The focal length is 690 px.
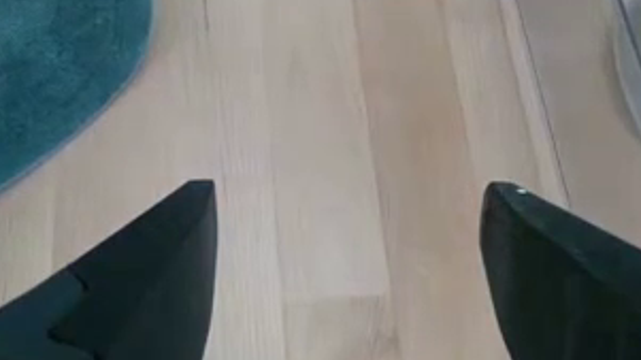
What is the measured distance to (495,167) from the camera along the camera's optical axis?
333 mm

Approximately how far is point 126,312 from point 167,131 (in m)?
0.249

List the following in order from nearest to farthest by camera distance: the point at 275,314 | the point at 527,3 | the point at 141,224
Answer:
the point at 141,224, the point at 275,314, the point at 527,3

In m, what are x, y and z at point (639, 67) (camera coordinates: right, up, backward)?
(0.157, 0.056, -0.347)

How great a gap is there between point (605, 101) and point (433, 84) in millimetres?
90

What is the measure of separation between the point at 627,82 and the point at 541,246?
0.994 ft

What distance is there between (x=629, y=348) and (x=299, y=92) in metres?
0.264

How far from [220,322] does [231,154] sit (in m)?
0.073

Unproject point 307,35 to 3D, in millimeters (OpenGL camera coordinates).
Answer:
(-7, 72, -338)

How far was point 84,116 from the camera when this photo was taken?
0.986ft

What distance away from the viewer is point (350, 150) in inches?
12.70

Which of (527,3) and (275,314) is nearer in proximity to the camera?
(275,314)

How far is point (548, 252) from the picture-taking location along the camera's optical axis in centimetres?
8.8

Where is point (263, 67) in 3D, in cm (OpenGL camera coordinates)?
(-2.8, 5.4, -32.8)

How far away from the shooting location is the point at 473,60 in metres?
0.351

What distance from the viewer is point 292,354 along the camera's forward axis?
0.288 metres

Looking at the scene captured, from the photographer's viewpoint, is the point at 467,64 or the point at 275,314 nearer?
the point at 275,314

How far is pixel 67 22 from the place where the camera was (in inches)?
11.62

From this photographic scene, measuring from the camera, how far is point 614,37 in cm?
37.1

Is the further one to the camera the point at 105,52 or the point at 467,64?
the point at 467,64

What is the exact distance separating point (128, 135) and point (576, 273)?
0.829 feet

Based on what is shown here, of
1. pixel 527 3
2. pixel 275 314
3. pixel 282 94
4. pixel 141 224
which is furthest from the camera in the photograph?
pixel 527 3

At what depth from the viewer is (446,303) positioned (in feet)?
1.007
